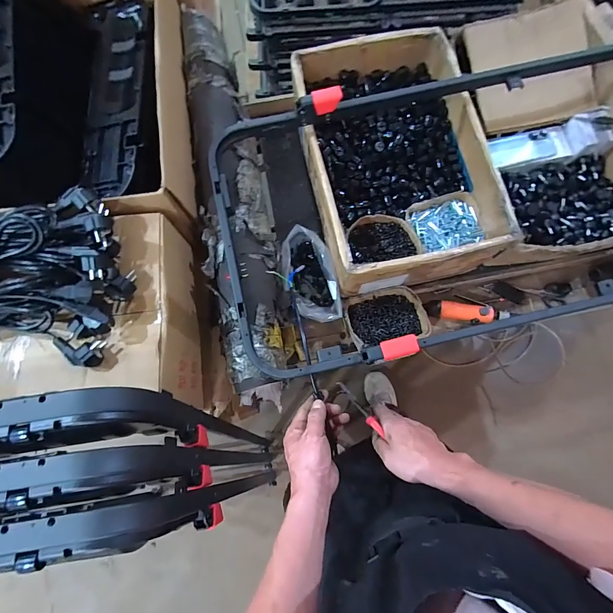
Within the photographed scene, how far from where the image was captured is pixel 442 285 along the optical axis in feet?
2.69

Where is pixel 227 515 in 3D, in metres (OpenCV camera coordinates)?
(-0.320, 0.843, 1.382)

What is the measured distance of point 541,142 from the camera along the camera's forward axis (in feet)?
2.73

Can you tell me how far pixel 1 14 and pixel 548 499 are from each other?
113.6cm

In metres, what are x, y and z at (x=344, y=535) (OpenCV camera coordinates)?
(0.059, 0.357, 0.533)

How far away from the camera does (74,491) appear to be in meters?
0.39

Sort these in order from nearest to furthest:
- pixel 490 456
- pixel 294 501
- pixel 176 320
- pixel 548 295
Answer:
1. pixel 294 501
2. pixel 176 320
3. pixel 548 295
4. pixel 490 456

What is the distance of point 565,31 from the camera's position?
79.4cm

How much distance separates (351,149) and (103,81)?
53.3cm

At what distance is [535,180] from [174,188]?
0.80 m

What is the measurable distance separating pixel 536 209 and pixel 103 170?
917 mm

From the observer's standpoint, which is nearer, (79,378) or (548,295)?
(79,378)

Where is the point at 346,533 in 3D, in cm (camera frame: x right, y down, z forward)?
(6.3, 35.6, 53.6)

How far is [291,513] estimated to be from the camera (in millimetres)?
440

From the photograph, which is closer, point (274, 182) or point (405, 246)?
point (405, 246)

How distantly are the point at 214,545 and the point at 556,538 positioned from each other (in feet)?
4.47

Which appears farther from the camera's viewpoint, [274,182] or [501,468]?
[501,468]

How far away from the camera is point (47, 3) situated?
0.66m

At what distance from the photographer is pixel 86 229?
0.50 metres

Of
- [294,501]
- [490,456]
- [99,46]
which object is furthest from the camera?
[490,456]

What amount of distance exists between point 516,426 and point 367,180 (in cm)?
124.5

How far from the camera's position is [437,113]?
2.613 feet

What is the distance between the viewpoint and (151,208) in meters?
0.58
